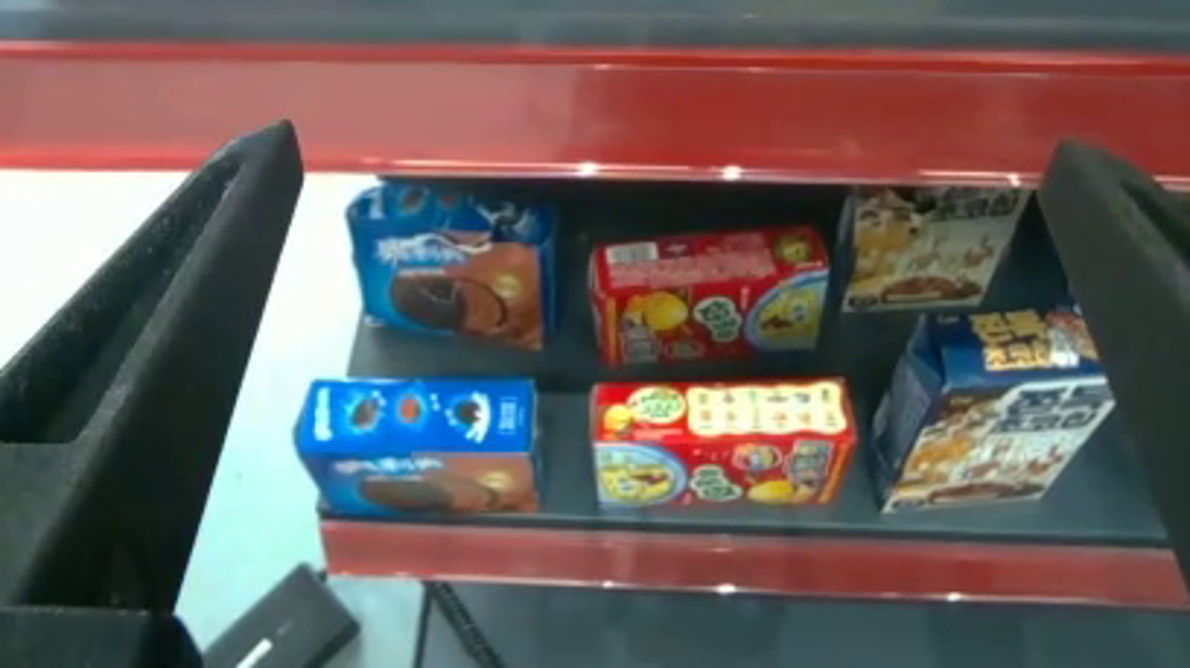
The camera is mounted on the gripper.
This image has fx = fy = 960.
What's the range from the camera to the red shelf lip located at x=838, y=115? I'd estimate 0.269 m.
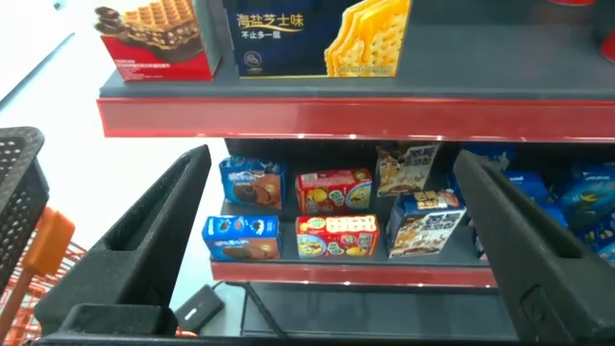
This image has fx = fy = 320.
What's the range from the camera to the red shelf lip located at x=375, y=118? I'd estimate 0.294 m.
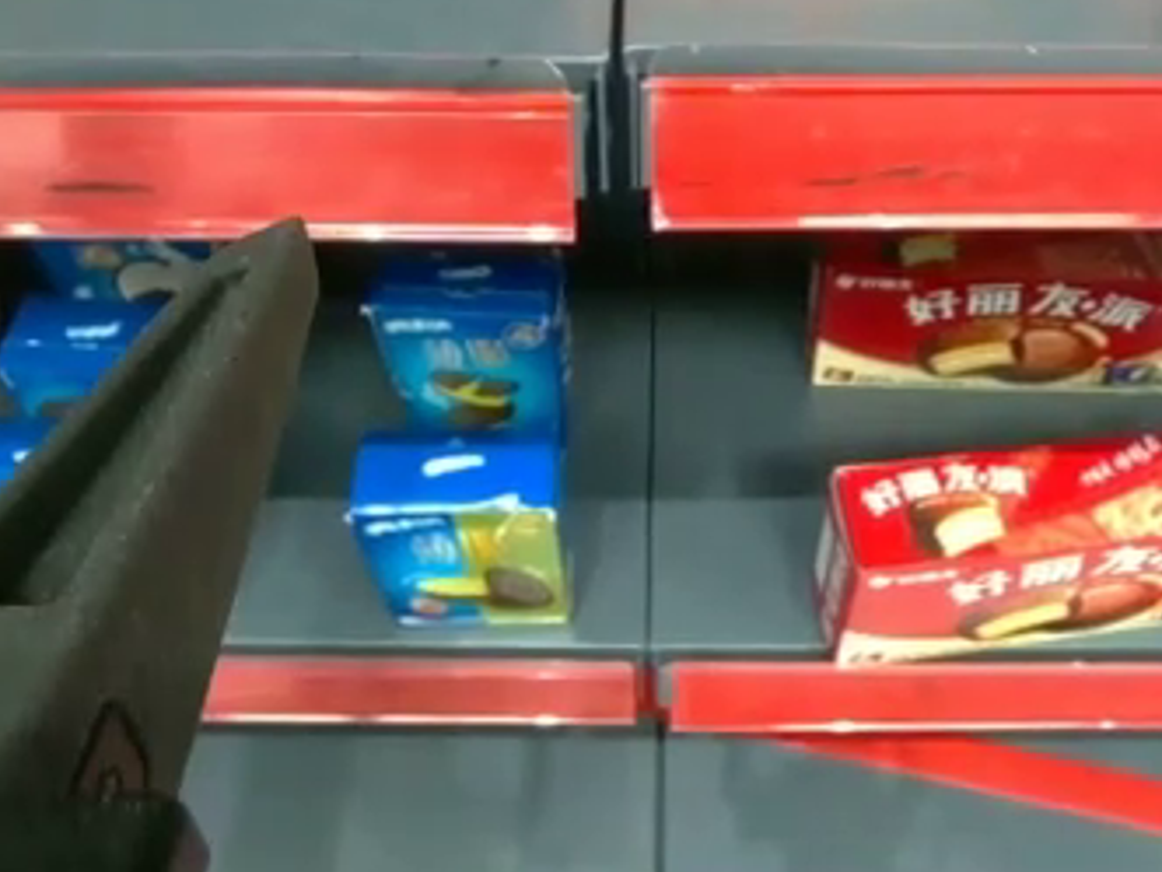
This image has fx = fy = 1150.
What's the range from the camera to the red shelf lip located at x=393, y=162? I'd estimate 0.294 m.
